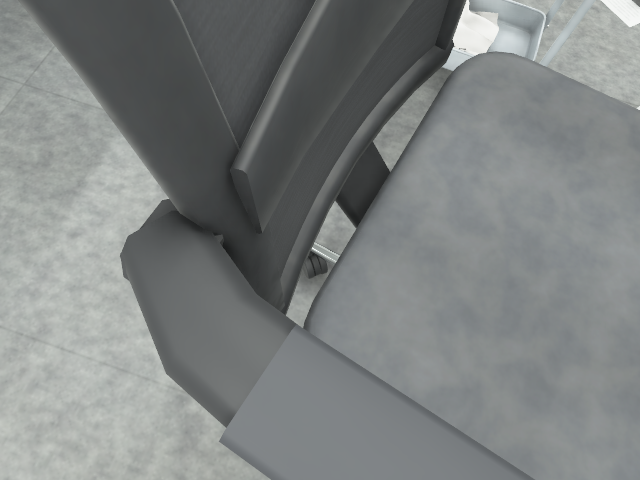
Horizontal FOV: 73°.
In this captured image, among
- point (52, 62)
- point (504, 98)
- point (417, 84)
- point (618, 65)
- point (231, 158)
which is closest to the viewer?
point (231, 158)

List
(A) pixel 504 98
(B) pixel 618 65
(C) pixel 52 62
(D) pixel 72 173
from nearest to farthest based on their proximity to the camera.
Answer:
(A) pixel 504 98
(D) pixel 72 173
(C) pixel 52 62
(B) pixel 618 65

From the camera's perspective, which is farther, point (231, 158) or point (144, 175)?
point (144, 175)

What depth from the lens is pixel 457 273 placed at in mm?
383

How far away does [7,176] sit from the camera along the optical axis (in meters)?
0.904

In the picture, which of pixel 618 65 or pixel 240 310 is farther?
pixel 618 65

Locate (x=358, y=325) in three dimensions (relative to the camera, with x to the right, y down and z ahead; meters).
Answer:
(0.032, 0.071, 0.358)

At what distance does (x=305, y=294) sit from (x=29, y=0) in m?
0.762

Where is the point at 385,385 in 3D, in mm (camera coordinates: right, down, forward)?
(25, 55, 164)

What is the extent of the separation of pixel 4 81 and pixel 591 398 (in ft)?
4.090

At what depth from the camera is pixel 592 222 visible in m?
0.415

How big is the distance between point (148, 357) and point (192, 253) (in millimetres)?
687

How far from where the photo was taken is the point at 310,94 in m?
0.237

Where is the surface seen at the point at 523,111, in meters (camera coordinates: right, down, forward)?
(0.217, -0.137, 0.462)

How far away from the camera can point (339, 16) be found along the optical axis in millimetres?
239

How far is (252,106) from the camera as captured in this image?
0.707 feet

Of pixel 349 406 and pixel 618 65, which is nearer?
pixel 349 406

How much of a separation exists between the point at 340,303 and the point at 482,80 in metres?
0.300

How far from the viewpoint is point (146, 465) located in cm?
71.9

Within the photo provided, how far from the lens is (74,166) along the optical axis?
0.926m

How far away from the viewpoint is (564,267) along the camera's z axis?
1.292 ft

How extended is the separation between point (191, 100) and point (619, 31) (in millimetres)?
1496

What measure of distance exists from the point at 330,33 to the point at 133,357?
0.724 meters
